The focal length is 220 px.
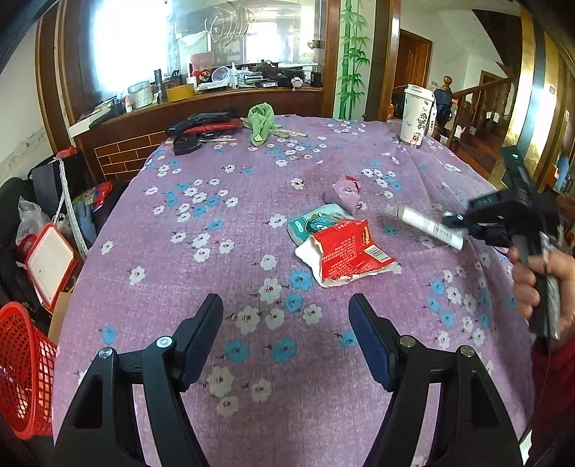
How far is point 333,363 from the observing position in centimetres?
16.3

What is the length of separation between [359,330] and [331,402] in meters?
0.097

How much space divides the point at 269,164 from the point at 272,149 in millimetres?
76

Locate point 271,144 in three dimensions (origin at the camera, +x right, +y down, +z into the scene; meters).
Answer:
(-0.034, -0.212, 0.466)

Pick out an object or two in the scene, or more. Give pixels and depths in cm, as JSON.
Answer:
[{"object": "purple flowered tablecloth", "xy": [215, 215], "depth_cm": 29.2}, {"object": "crumpled pink-red wrapper", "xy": [346, 192], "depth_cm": 27.6}, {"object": "white tube", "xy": [424, 224], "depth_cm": 23.6}, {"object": "torn red snack wrapper", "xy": [348, 251], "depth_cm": 23.2}, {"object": "green cloth", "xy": [262, 121], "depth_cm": 47.7}, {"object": "green-blue packet", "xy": [316, 219], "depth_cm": 26.1}]

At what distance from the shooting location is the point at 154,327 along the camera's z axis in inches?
6.94

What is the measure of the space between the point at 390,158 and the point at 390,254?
0.307 metres

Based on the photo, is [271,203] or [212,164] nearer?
[271,203]

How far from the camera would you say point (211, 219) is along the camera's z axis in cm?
28.6

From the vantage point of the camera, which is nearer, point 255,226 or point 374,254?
point 374,254

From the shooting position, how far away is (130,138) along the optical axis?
0.696m

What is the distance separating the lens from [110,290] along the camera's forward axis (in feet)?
0.646

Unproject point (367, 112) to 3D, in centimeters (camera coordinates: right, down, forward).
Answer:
(38.6, -59.8, 87.4)

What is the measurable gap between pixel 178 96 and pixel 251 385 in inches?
34.09

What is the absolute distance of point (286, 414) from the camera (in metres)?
0.133

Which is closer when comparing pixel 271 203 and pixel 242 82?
pixel 271 203

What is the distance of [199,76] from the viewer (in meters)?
0.668

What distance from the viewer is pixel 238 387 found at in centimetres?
14.7
